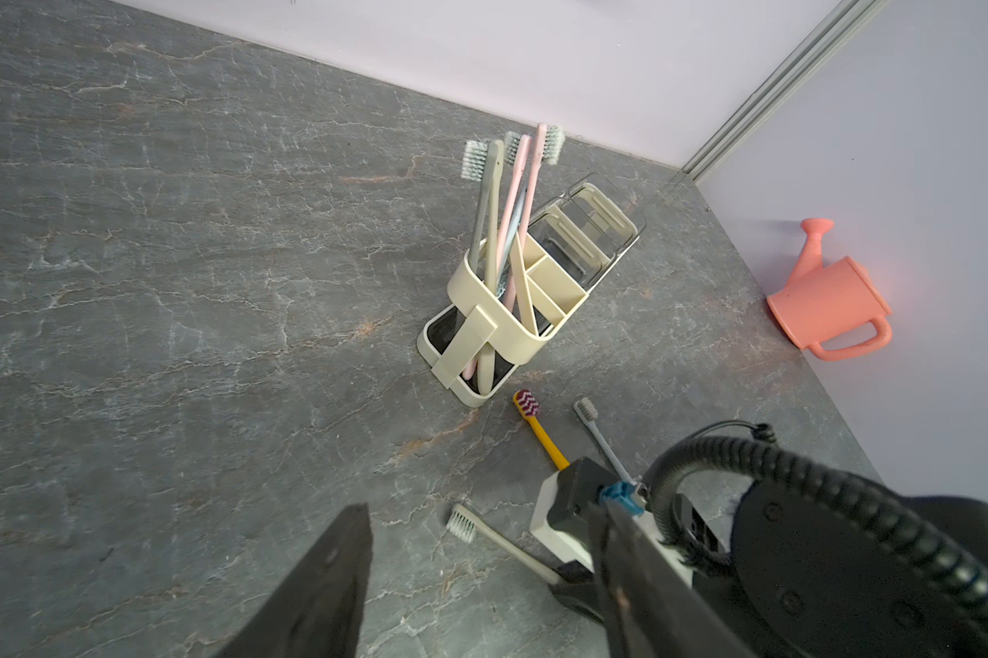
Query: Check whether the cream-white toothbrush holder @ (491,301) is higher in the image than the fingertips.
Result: yes
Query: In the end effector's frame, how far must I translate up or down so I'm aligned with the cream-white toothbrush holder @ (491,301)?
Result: down 24 mm
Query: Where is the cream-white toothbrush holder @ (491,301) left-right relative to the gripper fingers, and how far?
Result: right 11 mm
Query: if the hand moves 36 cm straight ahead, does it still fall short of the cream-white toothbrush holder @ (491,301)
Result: no
